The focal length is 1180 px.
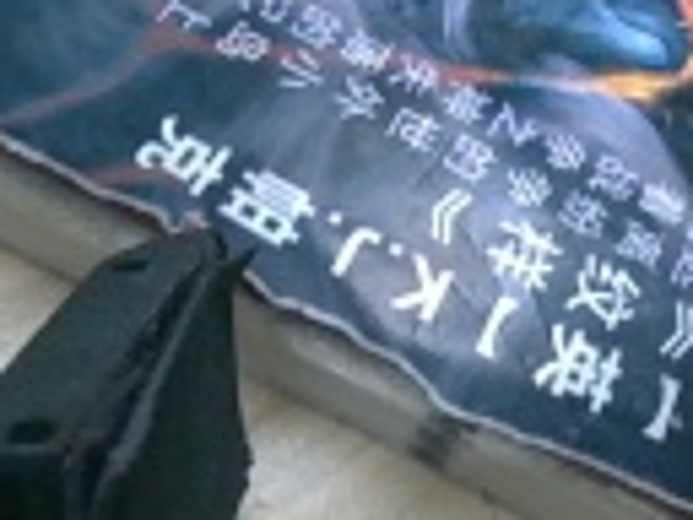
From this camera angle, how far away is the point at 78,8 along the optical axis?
12.5 centimetres

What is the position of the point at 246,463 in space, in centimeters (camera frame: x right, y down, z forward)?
(-0.9, 1.9, 11.1)

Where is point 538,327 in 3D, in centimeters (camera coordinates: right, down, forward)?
(1.9, 0.7, 11.5)

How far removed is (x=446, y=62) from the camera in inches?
5.04

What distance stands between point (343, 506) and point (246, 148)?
0.121 feet

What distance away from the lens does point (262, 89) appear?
0.407ft

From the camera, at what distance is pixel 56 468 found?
65 mm

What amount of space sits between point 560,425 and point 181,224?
0.131ft

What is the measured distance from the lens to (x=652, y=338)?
0.12 m

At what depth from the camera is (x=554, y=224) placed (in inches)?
4.76

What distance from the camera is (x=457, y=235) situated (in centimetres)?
11.9

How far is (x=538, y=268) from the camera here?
119mm

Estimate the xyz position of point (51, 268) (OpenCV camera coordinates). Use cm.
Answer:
(-2.8, 0.1, 11.9)

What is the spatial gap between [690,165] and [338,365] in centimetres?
4.5

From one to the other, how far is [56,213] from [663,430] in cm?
6.3

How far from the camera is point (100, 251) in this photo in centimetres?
11.3

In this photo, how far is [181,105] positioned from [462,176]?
0.097 feet
